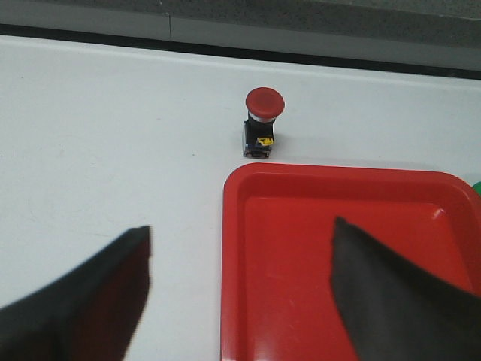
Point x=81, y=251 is 0.0 cm above the table.
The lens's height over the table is 34.1 cm.
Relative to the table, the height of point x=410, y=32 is 6.7 cm.
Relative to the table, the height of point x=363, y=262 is 25.2 cm.
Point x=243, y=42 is 2.2 cm above the table.
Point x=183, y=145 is 0.0 cm above the table.
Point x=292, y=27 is 5.8 cm above the table.
